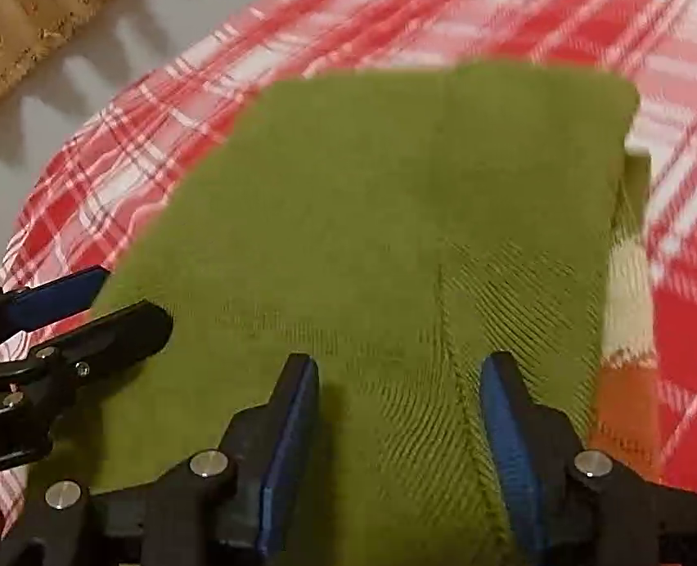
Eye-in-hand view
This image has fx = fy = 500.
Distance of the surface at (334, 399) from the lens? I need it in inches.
4.7 in
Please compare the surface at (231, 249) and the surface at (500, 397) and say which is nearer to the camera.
The surface at (500, 397)
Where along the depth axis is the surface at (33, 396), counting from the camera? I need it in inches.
5.2 in
